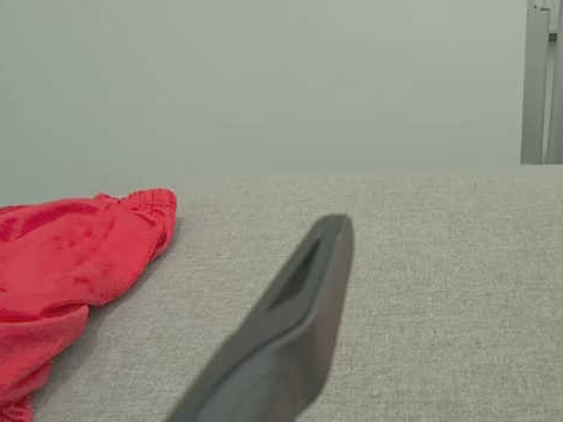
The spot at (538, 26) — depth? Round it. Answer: I'd estimate 72 centimeters.
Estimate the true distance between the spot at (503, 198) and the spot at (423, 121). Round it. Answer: Looks like 40 centimeters.
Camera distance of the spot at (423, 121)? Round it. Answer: The camera is 81 centimeters from the spot at (423, 121).
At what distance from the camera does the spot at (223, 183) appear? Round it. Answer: 55 centimeters from the camera.
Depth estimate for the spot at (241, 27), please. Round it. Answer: Its depth is about 81 centimeters.
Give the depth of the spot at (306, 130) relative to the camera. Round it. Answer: About 86 centimeters.
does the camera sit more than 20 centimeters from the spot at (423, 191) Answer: Yep
